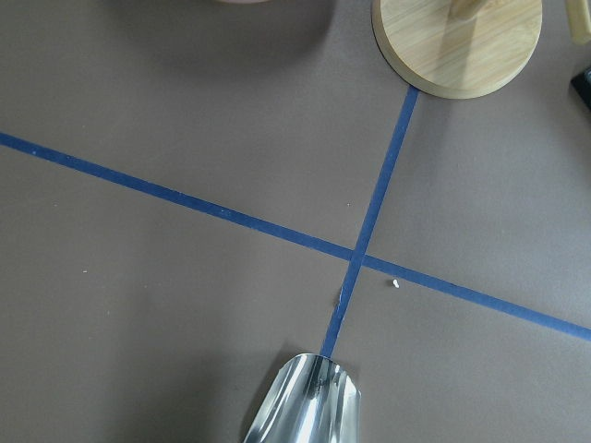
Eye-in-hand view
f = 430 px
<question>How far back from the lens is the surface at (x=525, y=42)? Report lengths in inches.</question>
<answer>The depth is 14.6 in.</answer>
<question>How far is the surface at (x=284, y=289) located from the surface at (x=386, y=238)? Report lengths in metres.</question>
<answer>The distance is about 0.098 m.</answer>
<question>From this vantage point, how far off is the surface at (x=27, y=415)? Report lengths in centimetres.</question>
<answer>Around 35.1 cm.</answer>
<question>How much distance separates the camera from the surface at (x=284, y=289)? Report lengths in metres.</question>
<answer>0.365 m or so.</answer>
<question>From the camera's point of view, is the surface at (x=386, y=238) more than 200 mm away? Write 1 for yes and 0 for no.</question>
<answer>1</answer>
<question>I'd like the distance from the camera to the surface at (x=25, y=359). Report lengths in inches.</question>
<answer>About 13.9 in from the camera.</answer>
